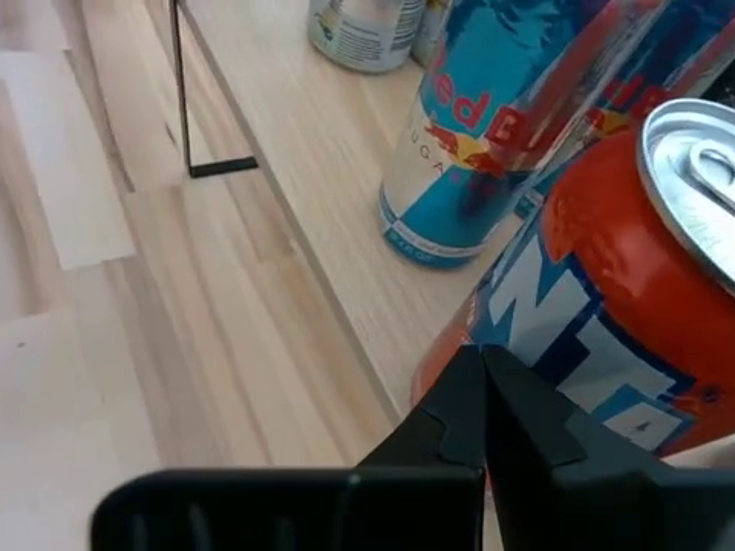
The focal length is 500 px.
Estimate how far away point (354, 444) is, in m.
0.305
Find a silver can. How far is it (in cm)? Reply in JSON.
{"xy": [359, 29], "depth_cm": 24.5}
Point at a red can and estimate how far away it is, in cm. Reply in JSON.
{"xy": [689, 288], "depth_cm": 8.0}
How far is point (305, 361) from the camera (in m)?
0.322
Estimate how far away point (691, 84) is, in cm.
18.3
